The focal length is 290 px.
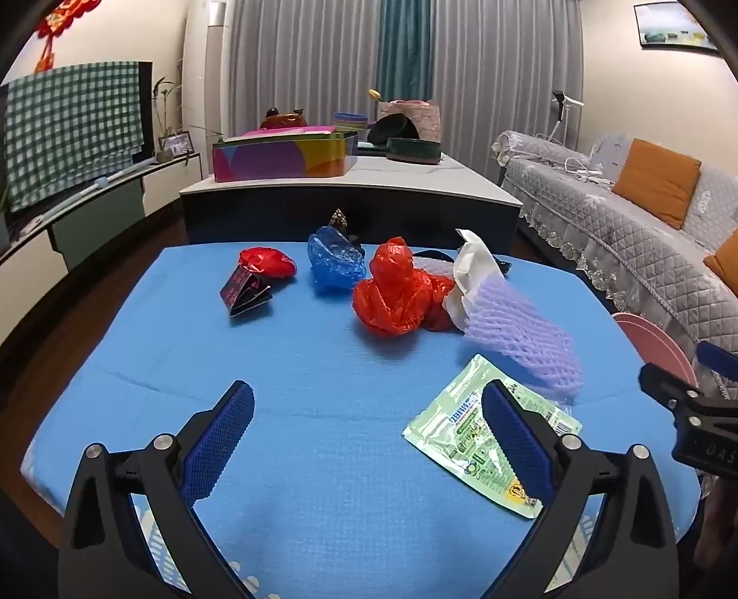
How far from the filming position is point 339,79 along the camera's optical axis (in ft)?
5.436

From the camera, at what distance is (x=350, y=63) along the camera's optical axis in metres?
1.579

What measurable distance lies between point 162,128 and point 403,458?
6.681 ft

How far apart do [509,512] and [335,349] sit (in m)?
0.203

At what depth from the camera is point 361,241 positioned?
0.441 m

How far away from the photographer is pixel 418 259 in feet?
1.055

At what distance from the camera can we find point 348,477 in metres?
0.164

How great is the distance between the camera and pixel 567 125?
1.588 meters

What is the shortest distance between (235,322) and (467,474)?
26.3 centimetres

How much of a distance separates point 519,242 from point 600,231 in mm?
643

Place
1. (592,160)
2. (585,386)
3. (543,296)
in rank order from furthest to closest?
1. (592,160)
2. (543,296)
3. (585,386)

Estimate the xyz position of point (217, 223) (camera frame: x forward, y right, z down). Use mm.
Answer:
(437, -263, -133)

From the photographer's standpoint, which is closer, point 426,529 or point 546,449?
point 546,449

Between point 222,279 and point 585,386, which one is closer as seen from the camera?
point 585,386

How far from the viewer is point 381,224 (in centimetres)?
42.5

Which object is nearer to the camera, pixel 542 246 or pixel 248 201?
pixel 248 201

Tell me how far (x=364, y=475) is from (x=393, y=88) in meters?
2.234

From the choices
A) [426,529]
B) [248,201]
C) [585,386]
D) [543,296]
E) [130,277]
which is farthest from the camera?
[130,277]

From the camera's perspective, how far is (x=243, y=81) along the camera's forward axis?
1623mm

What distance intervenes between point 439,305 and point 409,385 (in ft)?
0.280

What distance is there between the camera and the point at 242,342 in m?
0.261

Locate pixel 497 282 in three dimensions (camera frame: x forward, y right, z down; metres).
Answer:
(0.270, 0.130, -0.018)

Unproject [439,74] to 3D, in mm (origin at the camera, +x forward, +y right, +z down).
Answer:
(1592, 523, -1674)
